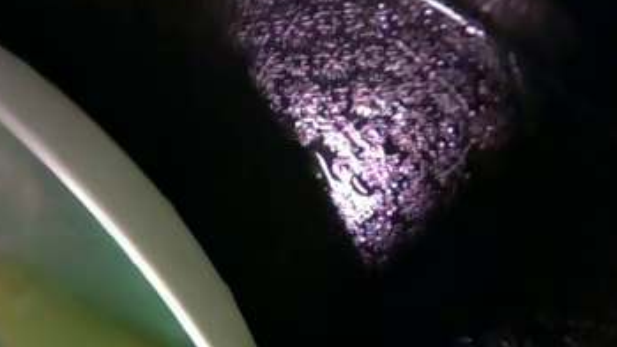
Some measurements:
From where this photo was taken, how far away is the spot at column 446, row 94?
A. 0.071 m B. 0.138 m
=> A
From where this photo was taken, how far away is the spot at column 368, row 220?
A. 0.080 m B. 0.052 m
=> A
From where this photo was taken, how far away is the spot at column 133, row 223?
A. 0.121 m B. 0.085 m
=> B
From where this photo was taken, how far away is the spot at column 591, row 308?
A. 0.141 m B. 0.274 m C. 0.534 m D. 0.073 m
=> D
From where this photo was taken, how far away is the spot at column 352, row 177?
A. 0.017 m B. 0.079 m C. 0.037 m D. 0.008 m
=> B
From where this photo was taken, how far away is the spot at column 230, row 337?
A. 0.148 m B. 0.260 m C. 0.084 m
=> C
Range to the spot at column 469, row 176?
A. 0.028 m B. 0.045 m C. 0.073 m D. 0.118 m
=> C
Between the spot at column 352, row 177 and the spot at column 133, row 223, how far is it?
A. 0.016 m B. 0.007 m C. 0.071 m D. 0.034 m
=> D
